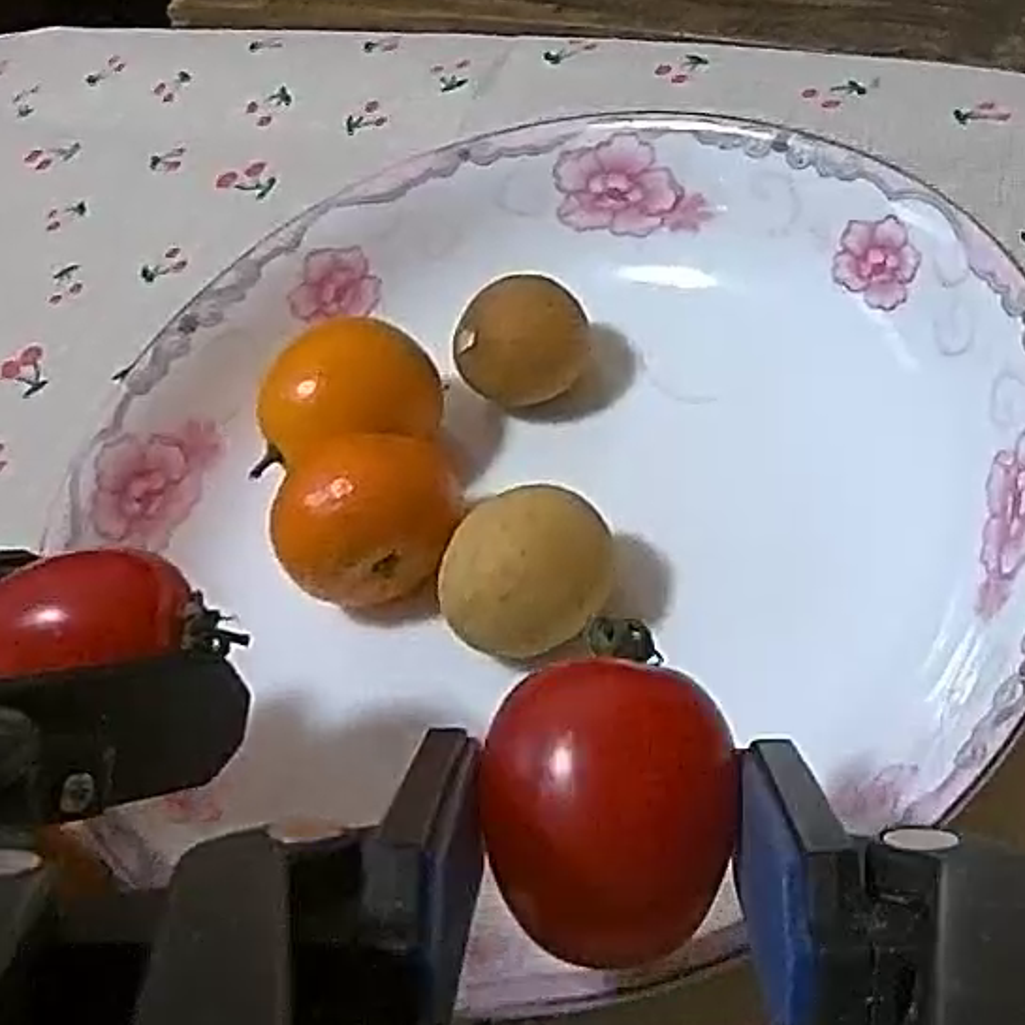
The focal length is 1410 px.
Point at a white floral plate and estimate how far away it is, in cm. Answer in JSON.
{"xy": [822, 431], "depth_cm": 25.8}
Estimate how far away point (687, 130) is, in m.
0.281
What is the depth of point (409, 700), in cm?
24.3
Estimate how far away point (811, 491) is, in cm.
25.0
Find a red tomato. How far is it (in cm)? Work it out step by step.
Pixel: (612, 796)
Edge pixels: (608, 659), (608, 969)
Span in pixels = 969 - 659 = 310 px
True span ≈ 3.2 cm
Depth = focal length * true span / span in pixels = 1410 * 3.2 / 310 = 14.6 cm
